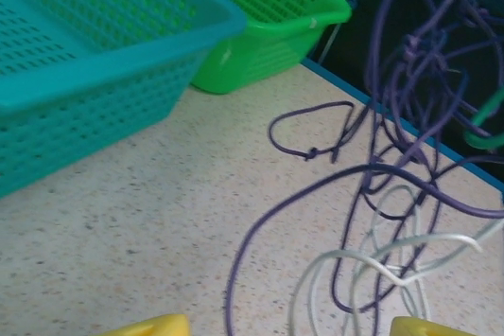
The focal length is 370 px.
Question: The teal basket at (x=71, y=87) is the goal; which way does the small knot at (x=313, y=152) move relative to the camera: farther or closer?
Answer: closer

Question: Which way must the teal basket at (x=71, y=87) move to reach the small knot at (x=313, y=152), left or right?
Answer: right

Question: Quick question: up or down in the image to get the gripper closer to the teal basket at (x=71, y=87)?
Answer: up

